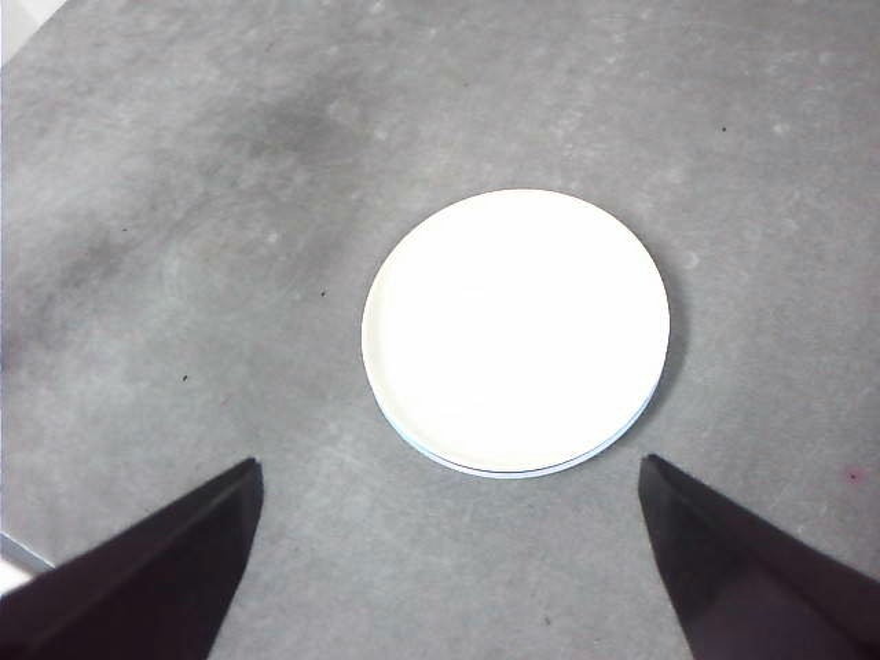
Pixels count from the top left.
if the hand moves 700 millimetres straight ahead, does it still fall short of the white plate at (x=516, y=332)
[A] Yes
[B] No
[B]

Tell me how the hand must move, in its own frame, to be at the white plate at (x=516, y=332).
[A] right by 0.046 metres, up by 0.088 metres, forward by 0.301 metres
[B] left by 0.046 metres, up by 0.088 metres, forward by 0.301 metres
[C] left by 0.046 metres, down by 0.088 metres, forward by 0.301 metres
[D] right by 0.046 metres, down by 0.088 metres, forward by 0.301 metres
[D]

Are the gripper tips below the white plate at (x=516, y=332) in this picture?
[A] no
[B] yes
[B]

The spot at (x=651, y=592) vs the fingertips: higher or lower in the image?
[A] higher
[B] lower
[B]

